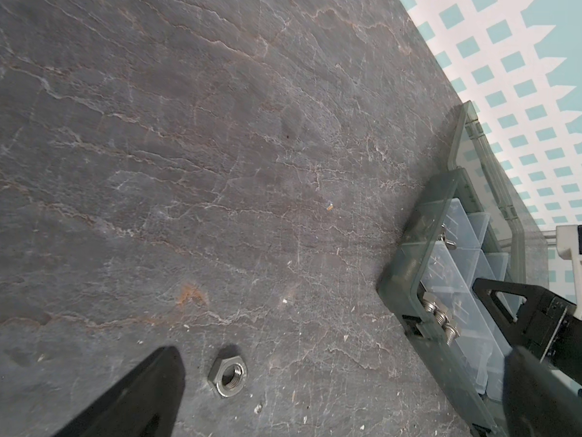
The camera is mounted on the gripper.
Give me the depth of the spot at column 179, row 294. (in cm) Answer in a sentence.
It's 22.3 cm away.
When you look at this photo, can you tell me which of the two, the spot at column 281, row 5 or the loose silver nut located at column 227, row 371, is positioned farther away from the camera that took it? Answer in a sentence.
The spot at column 281, row 5 is the farther one.
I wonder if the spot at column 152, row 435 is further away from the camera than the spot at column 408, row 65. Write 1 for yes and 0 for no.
0
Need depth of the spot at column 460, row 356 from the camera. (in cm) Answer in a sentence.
It's about 37.7 cm away.
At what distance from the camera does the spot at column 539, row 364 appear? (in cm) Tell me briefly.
8.0 cm from the camera.
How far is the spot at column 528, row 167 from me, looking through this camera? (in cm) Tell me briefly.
About 64.4 cm.
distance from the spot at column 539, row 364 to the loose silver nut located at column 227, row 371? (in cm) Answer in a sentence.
They're about 19.6 cm apart.
